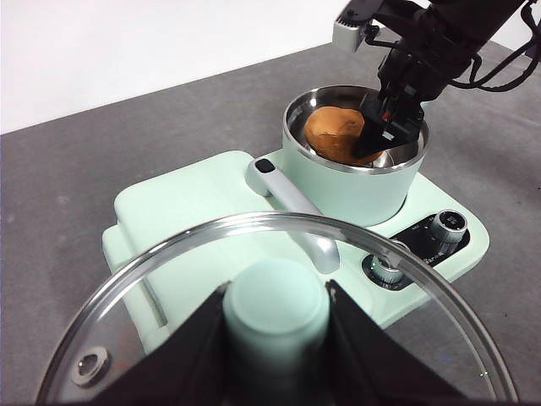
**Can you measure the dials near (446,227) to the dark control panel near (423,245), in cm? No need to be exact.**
I get 3 centimeters.

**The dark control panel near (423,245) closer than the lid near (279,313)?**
Nope.

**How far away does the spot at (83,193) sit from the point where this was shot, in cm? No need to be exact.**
Approximately 53 centimeters.

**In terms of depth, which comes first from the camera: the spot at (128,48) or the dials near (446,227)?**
The dials near (446,227), by the look of it.

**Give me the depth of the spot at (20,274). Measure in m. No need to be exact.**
Estimated at 0.44 meters.

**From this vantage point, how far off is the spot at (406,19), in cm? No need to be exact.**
32 centimeters or so.

